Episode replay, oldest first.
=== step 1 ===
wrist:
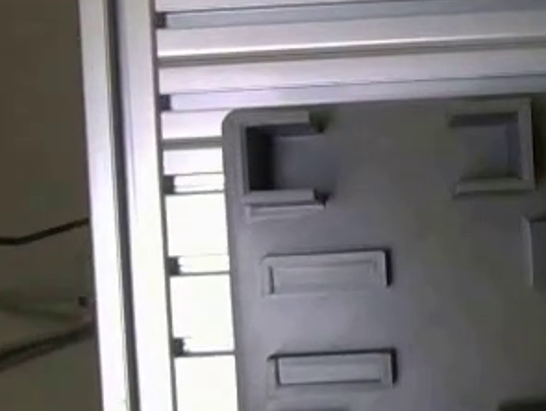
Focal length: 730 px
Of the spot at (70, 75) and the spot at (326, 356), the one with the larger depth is the spot at (70, 75).
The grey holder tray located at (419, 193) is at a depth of 13 inches.
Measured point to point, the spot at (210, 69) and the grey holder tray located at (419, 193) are 5 inches apart.
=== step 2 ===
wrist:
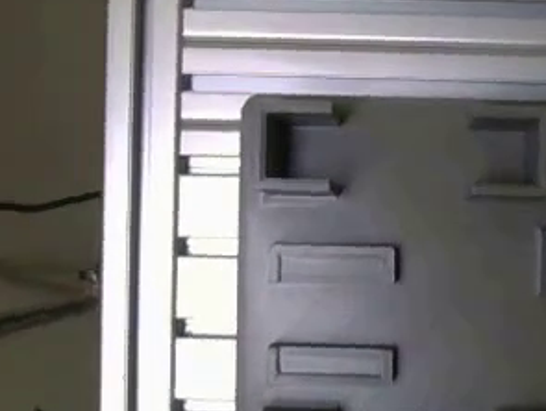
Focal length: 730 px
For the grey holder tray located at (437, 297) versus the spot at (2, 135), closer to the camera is the grey holder tray located at (437, 297).
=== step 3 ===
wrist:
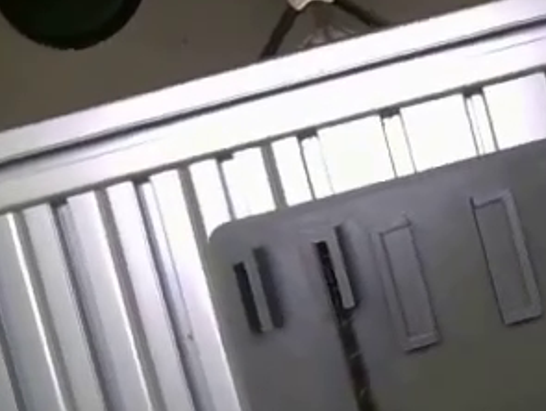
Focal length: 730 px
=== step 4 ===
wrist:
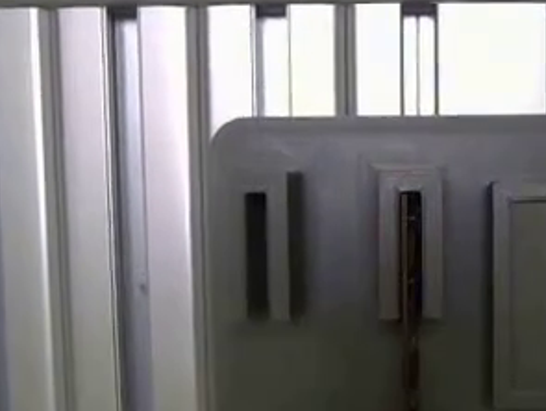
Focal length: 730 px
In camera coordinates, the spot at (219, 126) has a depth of 8 inches.
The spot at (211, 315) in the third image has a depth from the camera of 14 inches.
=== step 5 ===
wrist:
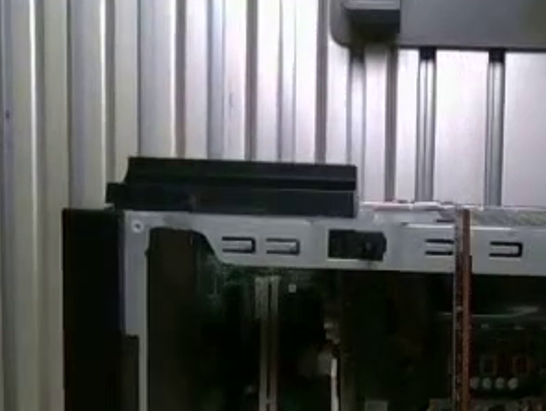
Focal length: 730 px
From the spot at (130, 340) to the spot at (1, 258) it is 8 inches.
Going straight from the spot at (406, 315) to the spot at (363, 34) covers 6 inches.
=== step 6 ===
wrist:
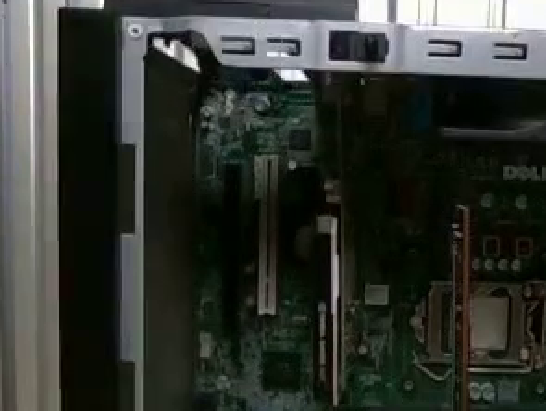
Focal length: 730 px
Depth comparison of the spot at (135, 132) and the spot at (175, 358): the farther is the spot at (175, 358).
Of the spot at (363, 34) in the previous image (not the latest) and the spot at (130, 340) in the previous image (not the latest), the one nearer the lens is the spot at (130, 340) in the previous image (not the latest).
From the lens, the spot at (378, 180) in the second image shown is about 14 inches away.
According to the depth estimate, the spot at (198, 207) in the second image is 14 inches from the camera.
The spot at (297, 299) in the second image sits 14 inches from the camera.
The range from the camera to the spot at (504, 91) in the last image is 10 inches.
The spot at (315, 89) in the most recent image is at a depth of 16 inches.
